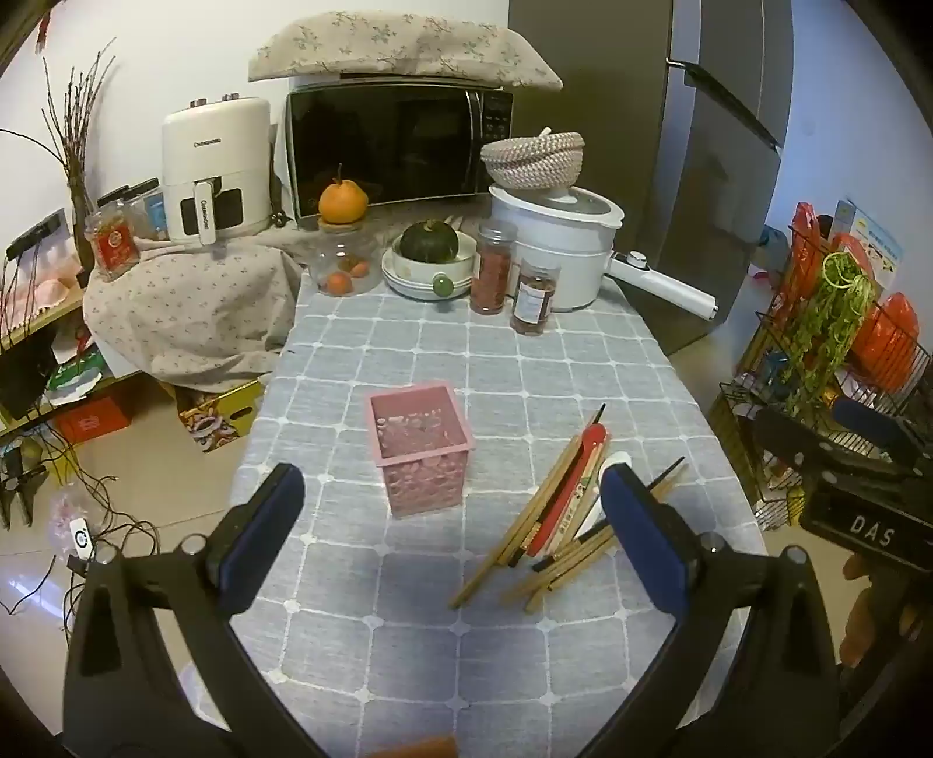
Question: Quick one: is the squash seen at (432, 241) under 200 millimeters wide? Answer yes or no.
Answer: Yes

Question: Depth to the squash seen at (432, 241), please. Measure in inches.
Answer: 22.0 inches

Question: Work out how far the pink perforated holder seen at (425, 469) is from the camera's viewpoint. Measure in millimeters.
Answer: 274 millimeters

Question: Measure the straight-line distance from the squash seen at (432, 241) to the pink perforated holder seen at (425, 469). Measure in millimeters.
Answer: 404 millimeters

